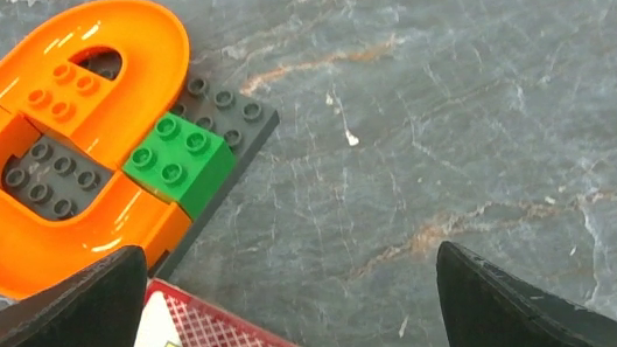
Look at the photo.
How far is it, along the gripper's heading, from the fingertips to the orange toy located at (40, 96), in cm? Digits only. -> 9.6
Which side of the fingers is the orange toy on, and how far over, in cm? Digits only. Positive means right. -> -11.2
